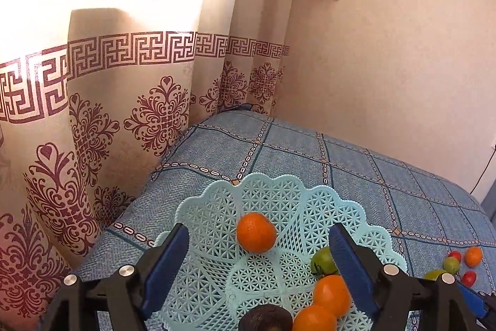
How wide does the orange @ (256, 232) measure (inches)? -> 1.5 in
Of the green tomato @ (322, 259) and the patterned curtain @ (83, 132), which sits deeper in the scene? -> The patterned curtain
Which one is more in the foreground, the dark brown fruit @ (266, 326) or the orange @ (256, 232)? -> The dark brown fruit
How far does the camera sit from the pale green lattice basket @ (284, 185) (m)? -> 0.231 m
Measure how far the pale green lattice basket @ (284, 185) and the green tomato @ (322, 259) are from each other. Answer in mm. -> 88 mm
